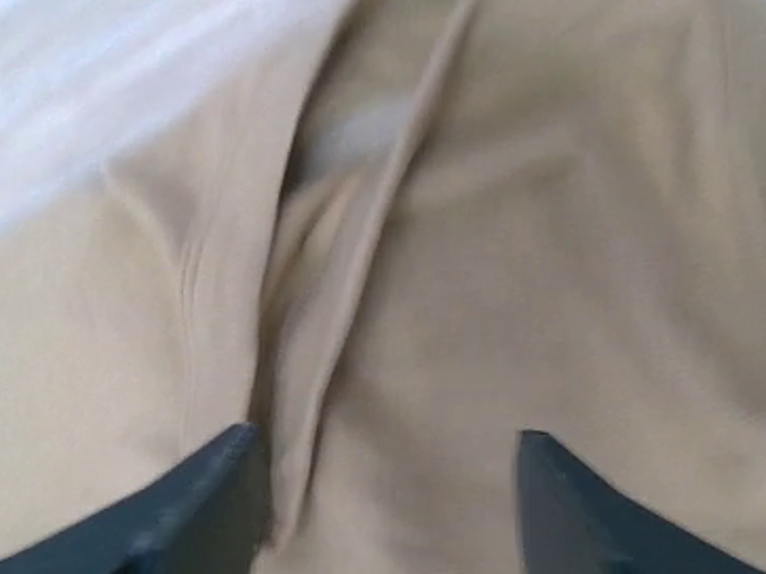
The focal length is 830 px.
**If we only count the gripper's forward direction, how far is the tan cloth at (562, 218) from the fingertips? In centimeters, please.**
Approximately 7.8 centimeters.

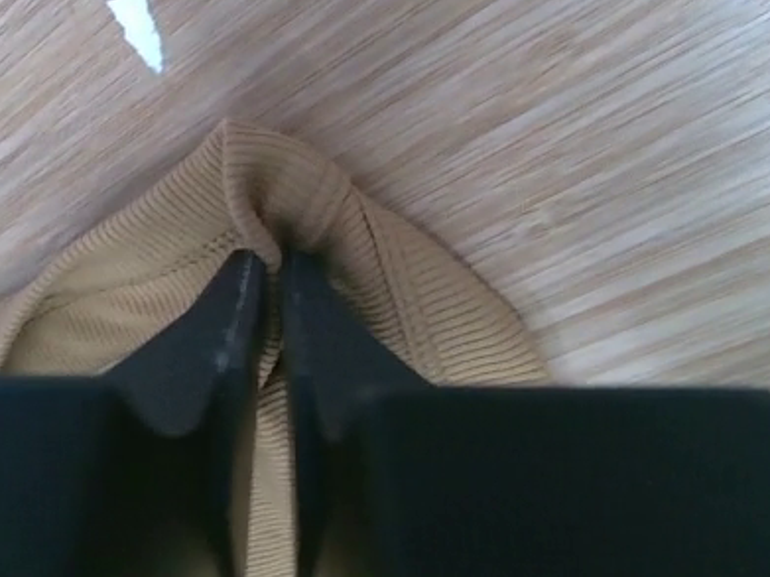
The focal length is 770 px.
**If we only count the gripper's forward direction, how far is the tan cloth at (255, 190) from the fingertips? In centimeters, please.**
Approximately 0.9 centimeters.

